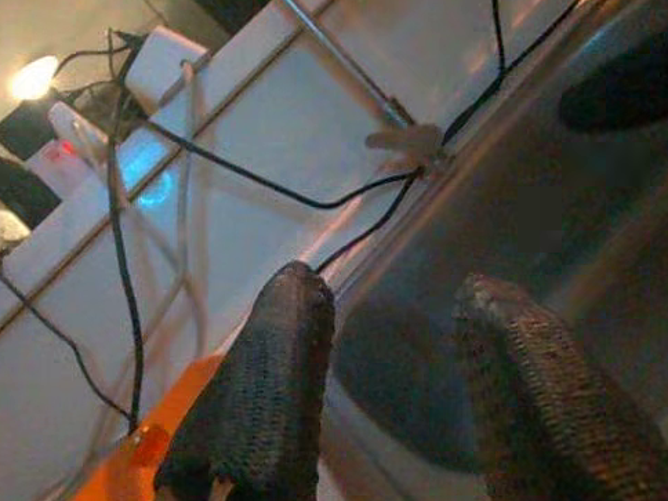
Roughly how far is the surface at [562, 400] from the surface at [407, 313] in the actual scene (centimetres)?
Approximately 44.0 centimetres.
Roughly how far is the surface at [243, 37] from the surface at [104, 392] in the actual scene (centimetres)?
Approximately 36.1 centimetres.
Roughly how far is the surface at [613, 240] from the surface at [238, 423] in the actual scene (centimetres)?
Approximately 55.5 centimetres.
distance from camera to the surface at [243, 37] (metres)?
Approximately 0.539 metres.
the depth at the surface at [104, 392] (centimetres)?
Approximately 52.5 centimetres.
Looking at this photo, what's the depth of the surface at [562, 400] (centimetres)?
Approximately 6.4 centimetres.
